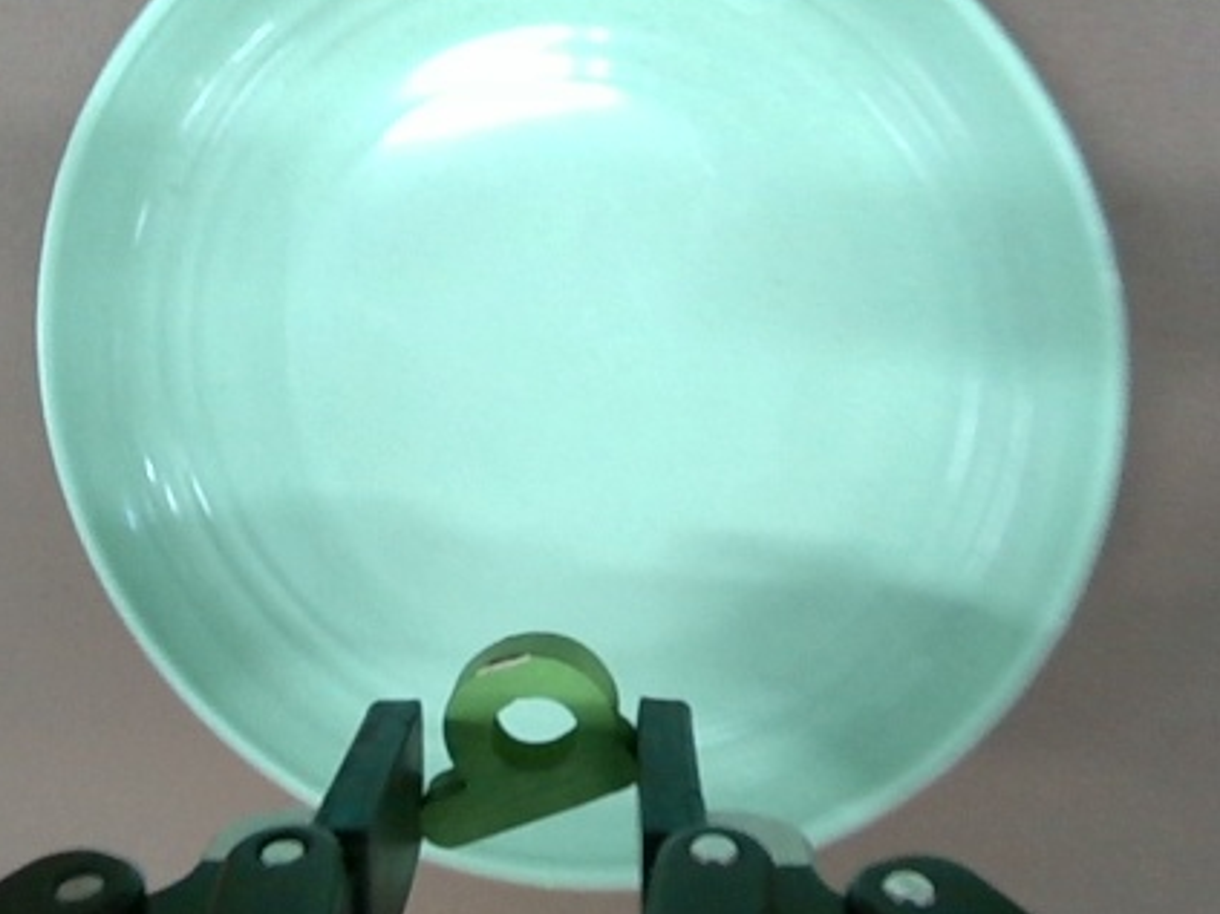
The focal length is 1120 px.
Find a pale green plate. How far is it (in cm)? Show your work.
Pixel: (586, 318)
Opposite edges: (42, 269), (1125, 367)
Apparent size = √((1125 - 42)² + (367 - 269)²) = 1087 px
Actual size ≈ 19.5 cm
Distance = focal length × actual size / apparent size = 1120 × 19.5 / 1087 = 20.1 cm
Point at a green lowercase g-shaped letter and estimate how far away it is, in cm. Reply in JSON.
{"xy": [523, 728], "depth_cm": 16.1}
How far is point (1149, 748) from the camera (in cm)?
23.1
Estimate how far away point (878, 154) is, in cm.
20.2
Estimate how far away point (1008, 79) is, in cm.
17.7
